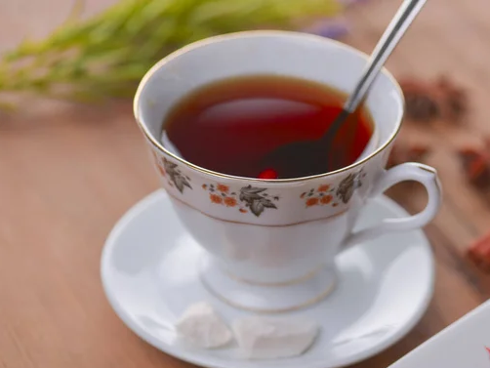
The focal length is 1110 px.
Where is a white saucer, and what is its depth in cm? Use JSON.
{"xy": [342, 316], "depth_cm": 40.8}
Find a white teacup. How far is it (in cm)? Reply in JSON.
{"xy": [275, 213], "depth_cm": 37.8}
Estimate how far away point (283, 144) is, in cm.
43.1
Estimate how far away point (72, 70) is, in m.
0.519
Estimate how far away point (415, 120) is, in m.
0.521
